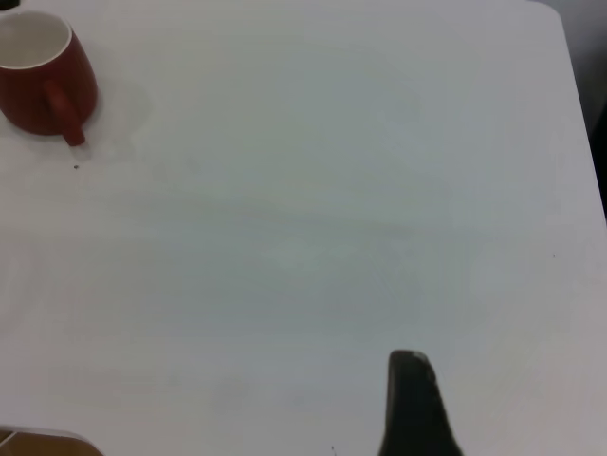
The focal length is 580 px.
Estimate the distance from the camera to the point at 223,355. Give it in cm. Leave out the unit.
47.4
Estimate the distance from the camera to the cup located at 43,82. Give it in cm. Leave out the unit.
50.8
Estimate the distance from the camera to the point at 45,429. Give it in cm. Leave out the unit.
43.9
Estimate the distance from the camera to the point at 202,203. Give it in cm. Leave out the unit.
54.5
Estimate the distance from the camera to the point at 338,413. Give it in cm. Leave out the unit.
45.5
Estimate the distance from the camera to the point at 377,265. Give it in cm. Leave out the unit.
52.2
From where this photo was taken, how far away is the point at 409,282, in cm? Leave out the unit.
51.5
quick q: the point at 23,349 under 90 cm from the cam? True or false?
True
